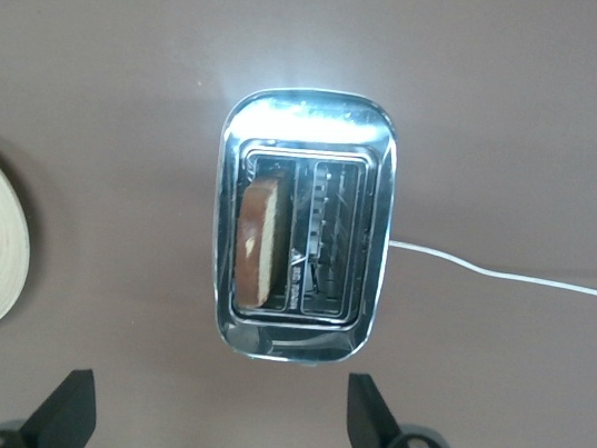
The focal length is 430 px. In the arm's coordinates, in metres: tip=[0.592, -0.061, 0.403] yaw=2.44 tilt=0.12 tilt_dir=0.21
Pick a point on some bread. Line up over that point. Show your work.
Bread: pixel (262, 227)
Spot straight below the gripper: (254, 257)
Error right in the picture ≈ 0.006 m
Error up in the picture ≈ 0.022 m
Picture right, in the arm's axes = (cos(yaw), sin(yaw)) = (cos(2.44), sin(2.44)) = (-0.764, 0.645)
Picture up, in the arm's axes = (-sin(yaw), cos(yaw)) = (-0.645, -0.764)
Move = error right × picture right + error up × picture up = 0.006 × (-0.764, 0.645) + 0.022 × (-0.645, -0.764) = (-0.019, -0.013) m
Goal = tip + move = (0.592, -0.061) + (-0.019, -0.013) = (0.573, -0.074) m
Length of the move = √((-0.019)² + (-0.013)²) = 0.023 m
Lined up already (within 0.02 m)? 0.023 ≥ 0.02, so no
